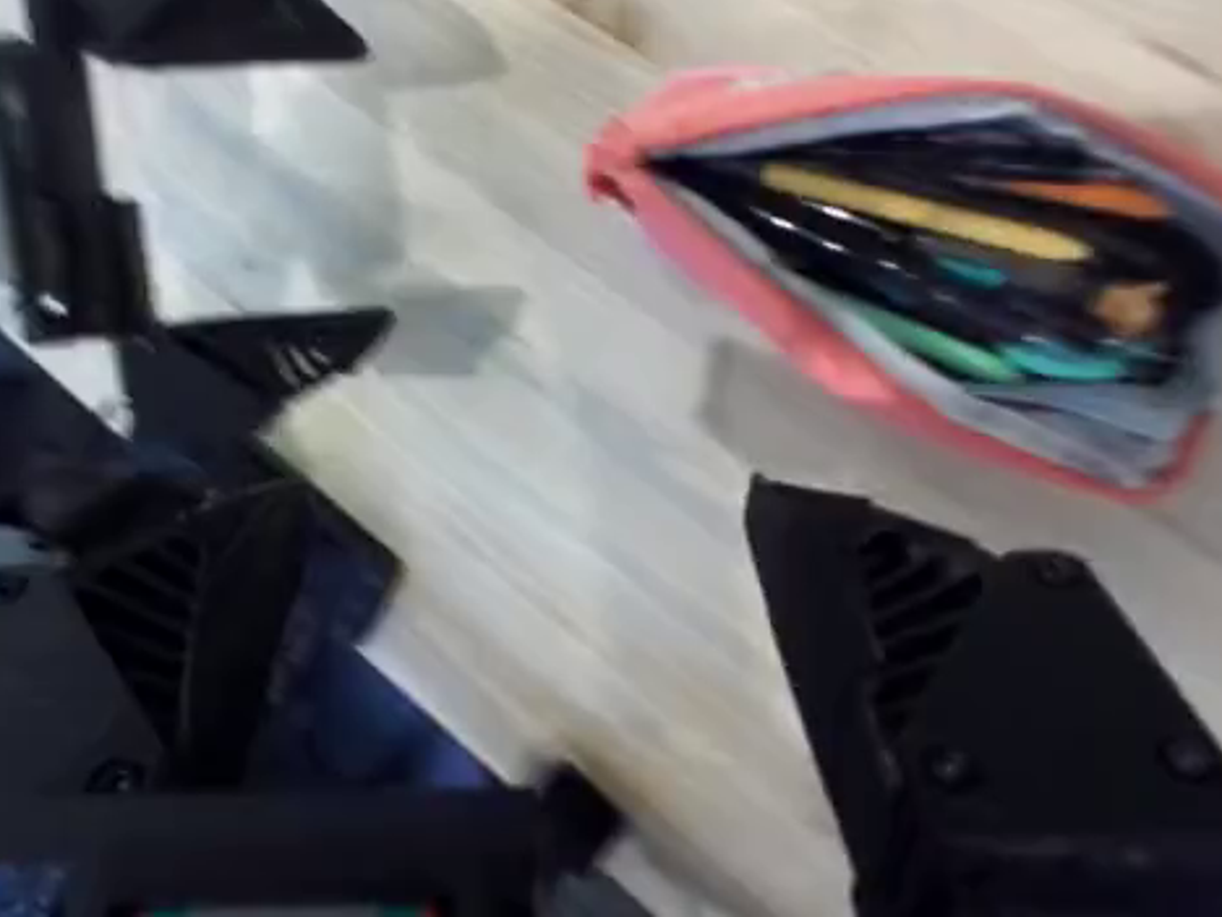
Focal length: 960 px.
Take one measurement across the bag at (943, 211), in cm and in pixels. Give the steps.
Physical span ≈ 10.6 cm
Edges: (849, 401), (1007, 85)
Apparent span = √((1007 - 849)² + (401 - 85)²) = 353 px
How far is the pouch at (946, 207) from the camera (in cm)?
28.8
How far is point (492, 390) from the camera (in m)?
0.48
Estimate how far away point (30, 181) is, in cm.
31.5
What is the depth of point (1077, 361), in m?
0.33
